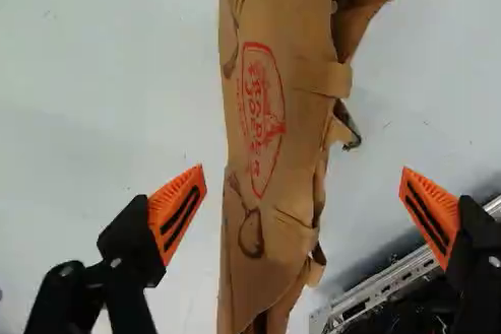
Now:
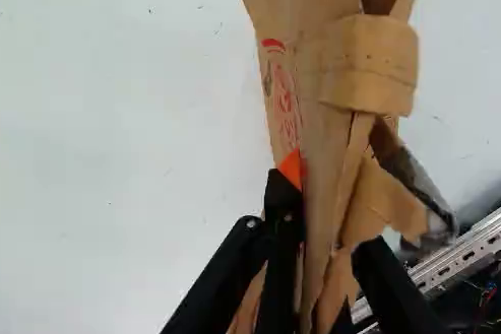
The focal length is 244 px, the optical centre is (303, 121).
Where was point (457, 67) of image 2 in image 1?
[444, 78]
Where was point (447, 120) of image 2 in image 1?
[435, 124]
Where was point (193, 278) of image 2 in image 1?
[197, 262]
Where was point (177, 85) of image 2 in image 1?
[196, 83]
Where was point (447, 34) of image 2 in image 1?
[436, 48]
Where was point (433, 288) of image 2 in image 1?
[418, 278]
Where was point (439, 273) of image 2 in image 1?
[424, 264]
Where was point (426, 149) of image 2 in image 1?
[415, 150]
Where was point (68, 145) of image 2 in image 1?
[95, 132]
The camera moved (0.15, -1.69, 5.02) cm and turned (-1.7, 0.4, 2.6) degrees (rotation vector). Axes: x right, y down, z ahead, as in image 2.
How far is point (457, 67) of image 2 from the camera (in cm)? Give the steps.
In image 1: (444, 78)
Lens distortion: small
With the camera's turn undone = (444, 78) rotated by (1.7, -0.4, -2.6) degrees = (440, 64)
Shift in x = 440 - 457 = -17 px
Pixels from centre = 440 - 303 = 137 px
Depth = (focal length × move right - pixels from centre × move ahead) / shift = (244 × 0.15 - 137 × 5.02) / (-17) = (36.6 - 687.74) / (-17) = -651.14 / (-17) = 38.3 cm
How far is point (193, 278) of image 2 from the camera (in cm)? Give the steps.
In image 1: (197, 262)
Lens distortion: small
With the camera's turn undone = (197, 262) rotated by (1.7, -0.4, -2.6) degrees = (203, 257)
Shift in y = 257 - 278 = -21 px
Pixels from centre = 257 - 121 = 136 px
Depth = (focal length × move down - pixels from centre × move ahead) / shift = (244 × (-1.69) - 136 × 5.02) / (-21) = (-412.36 - 682.72) / (-21) = -1095.08 / (-21) = 52.1 cm
